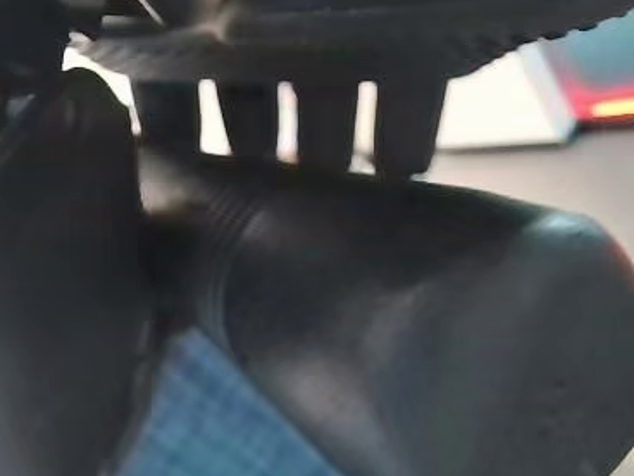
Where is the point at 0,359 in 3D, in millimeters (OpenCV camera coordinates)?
(-41, 16, 63)

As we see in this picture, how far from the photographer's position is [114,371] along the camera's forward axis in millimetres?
77

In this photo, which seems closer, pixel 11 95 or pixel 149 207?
pixel 11 95

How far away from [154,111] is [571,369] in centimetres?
8.8

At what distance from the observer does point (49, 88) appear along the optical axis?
6.0 centimetres

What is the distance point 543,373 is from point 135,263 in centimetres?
5.9

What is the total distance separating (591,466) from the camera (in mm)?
73

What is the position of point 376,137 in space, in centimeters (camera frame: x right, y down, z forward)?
(1.3, -2.2, 11.6)

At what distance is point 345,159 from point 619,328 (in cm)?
6.7

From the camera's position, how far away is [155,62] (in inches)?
3.08

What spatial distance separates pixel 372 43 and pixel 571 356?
4.7 cm

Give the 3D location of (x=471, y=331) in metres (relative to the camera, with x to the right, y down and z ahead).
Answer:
(0.018, 0.011, 0.062)

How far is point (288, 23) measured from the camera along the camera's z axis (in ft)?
0.199

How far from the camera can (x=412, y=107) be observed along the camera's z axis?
0.351 feet

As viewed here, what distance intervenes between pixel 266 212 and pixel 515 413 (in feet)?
0.143

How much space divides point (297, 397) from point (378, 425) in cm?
1.2

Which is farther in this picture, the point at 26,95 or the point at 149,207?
the point at 149,207

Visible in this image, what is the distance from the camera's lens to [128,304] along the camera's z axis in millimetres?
78

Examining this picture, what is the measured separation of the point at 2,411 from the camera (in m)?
0.067

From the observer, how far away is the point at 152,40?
71 millimetres
